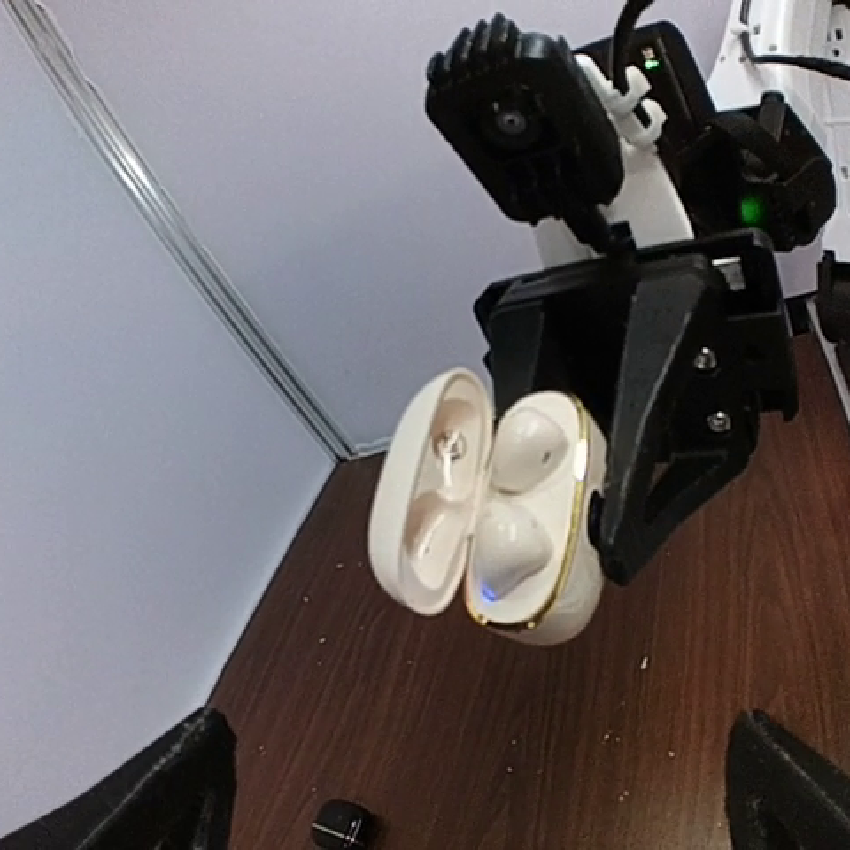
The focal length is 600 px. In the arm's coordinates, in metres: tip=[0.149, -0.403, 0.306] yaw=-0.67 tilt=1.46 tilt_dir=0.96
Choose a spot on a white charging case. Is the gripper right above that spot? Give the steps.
White charging case: at (436, 487)
Where the gripper would land: below the picture
Error right in the picture: about 0.002 m
Error up in the picture: about 0.051 m
Picture right, in the arm's axes = (cos(yaw), sin(yaw)) = (cos(-0.67), sin(-0.67)) = (0.784, -0.621)
Picture up, in the arm's axes = (-sin(yaw), cos(yaw)) = (0.621, 0.784)
Move = error right * picture right + error up * picture up = 0.002 * (0.784, -0.621) + 0.051 * (0.621, 0.784) = (0.033, 0.039) m
Goal = tip + move = (0.149, -0.403) + (0.033, 0.039) = (0.182, -0.364) m
Distance to move = sqrt(0.033^2 + 0.039^2) = 0.051 m
Lined up (within 0.02 m)? 0.051 >= 0.02, so no
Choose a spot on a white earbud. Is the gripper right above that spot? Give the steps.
White earbud: at (532, 447)
Where the gripper would land: below the picture
Error right in the picture: about 0.024 m
Error up in the picture: about 0.050 m
Picture right, in the arm's axes = (cos(yaw), sin(yaw)) = (cos(-0.67), sin(-0.67)) = (0.784, -0.621)
Picture up, in the arm's axes = (-sin(yaw), cos(yaw)) = (0.621, 0.784)
Move = error right * picture right + error up * picture up = 0.024 * (0.784, -0.621) + 0.050 * (0.621, 0.784) = (0.050, 0.024) m
Goal = tip + move = (0.149, -0.403) + (0.050, 0.024) = (0.199, -0.379) m
Distance to move = sqrt(0.050^2 + 0.024^2) = 0.055 m
Lined up (within 0.02 m)? 0.055 >= 0.02, so no
